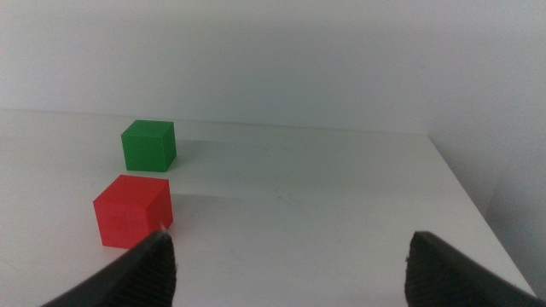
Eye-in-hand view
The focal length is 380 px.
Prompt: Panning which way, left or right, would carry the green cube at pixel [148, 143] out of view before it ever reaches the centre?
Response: right

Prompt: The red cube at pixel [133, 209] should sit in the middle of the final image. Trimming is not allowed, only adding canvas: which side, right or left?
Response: left

